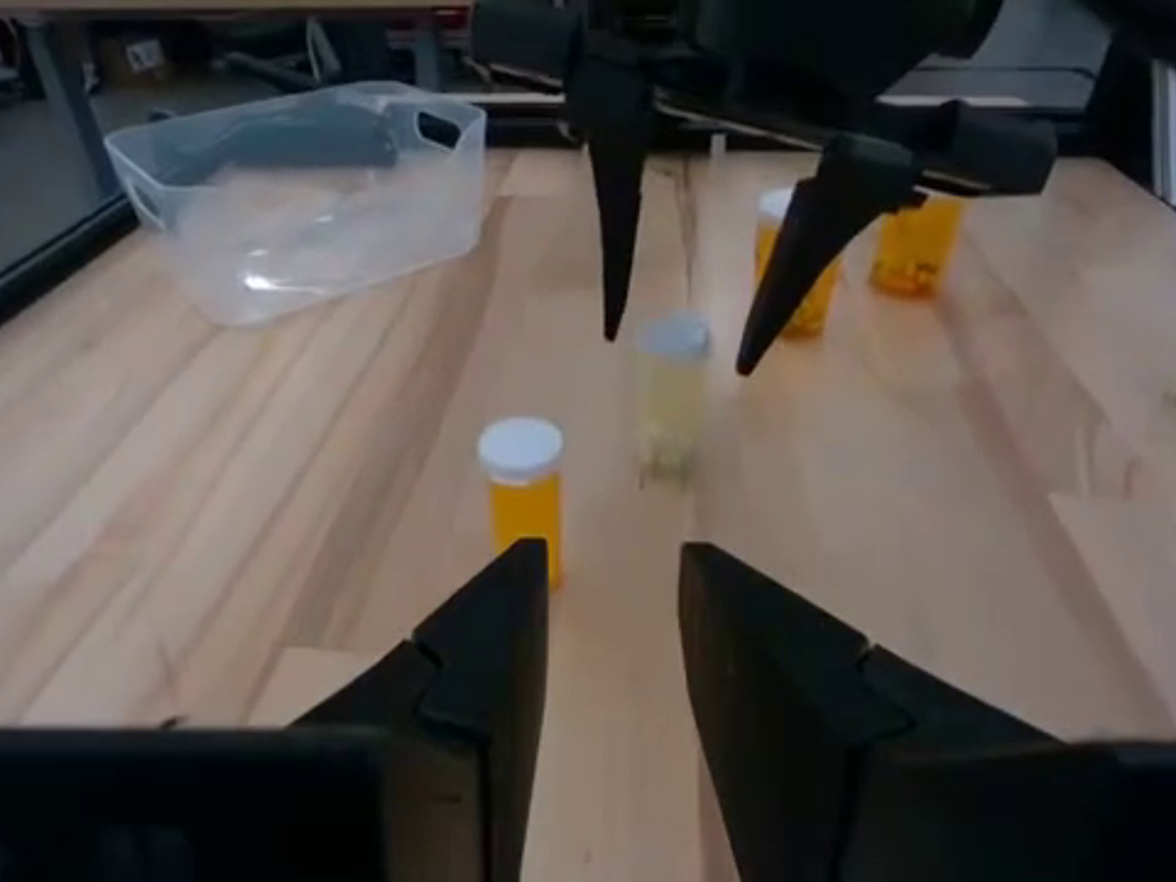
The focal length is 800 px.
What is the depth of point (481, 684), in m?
0.07
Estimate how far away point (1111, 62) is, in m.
0.61
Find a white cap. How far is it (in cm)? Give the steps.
Location: (518, 442)
Endpoints: (478, 450), (562, 450)
Size in pixels = 562 - 478 = 84 px
True size ≈ 2.6 cm
Depth = focal length × true size / size in pixels = 800 × 2.6 / 84 = 24.8 cm
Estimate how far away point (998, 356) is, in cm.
40.2
